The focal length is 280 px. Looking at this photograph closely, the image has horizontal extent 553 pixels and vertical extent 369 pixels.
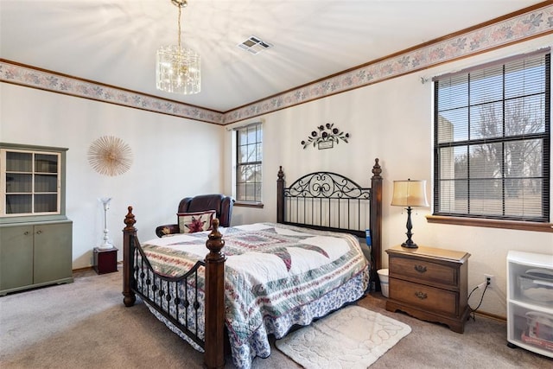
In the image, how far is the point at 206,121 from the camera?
210 inches

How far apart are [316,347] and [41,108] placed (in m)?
4.32

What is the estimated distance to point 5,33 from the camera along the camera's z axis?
9.05 feet

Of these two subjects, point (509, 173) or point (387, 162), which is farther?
point (387, 162)

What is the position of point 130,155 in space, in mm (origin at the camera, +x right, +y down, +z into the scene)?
(-2291, -462, 4387)

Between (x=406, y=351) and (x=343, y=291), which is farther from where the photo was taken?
(x=343, y=291)

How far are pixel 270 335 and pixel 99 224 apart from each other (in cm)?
322

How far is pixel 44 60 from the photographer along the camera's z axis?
335 cm

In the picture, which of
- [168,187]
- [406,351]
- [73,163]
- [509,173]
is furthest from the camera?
[168,187]

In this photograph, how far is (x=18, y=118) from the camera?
3.48 metres

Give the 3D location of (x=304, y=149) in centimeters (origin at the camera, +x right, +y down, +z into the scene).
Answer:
(42, -51, 415)

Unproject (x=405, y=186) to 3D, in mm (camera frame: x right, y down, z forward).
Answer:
(1271, 17, 2744)

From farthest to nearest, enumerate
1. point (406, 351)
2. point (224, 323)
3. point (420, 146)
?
point (420, 146), point (406, 351), point (224, 323)

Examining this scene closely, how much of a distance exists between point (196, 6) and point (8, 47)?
2.38 m

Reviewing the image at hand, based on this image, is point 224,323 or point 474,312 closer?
point 224,323

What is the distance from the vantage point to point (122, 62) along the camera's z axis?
11.1ft

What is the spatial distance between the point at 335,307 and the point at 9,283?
3.53m

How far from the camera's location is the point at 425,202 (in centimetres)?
265

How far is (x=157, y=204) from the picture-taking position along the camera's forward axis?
184 inches

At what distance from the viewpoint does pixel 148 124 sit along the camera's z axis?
4.59m

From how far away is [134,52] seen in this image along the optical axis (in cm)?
311

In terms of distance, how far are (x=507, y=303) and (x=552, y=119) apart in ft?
5.06

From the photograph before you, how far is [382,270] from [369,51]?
2456 mm
